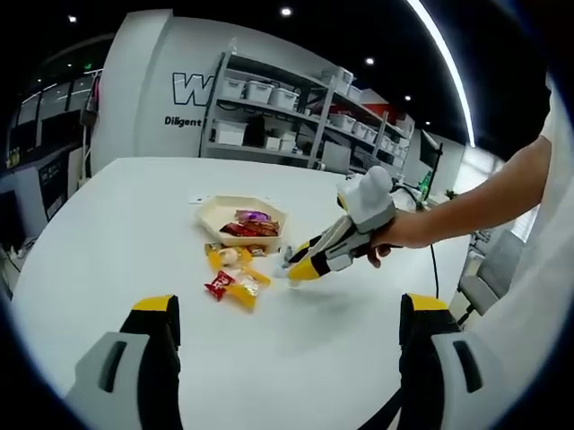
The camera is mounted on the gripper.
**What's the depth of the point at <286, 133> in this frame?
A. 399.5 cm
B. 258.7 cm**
B

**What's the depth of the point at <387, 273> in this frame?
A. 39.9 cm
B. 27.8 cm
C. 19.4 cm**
A

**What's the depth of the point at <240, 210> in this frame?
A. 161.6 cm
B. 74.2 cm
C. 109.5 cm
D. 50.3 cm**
D

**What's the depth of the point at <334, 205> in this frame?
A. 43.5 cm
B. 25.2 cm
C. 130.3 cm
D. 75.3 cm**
D

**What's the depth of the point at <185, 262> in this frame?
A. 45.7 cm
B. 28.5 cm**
B

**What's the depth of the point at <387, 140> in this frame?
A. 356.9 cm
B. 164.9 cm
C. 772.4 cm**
A

